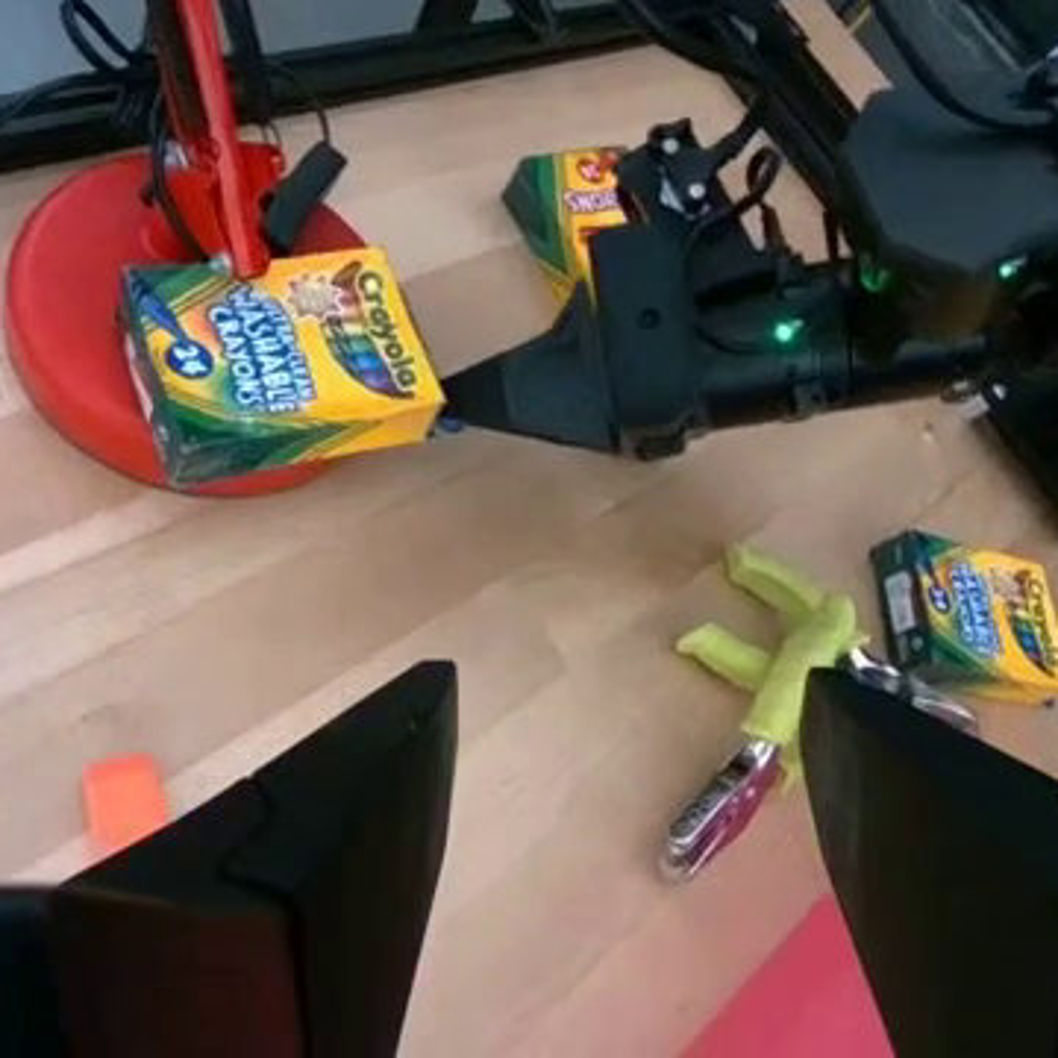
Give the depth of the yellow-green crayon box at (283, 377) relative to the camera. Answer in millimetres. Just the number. 335
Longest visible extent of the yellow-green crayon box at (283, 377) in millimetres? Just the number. 102
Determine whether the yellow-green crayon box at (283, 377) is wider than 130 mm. no
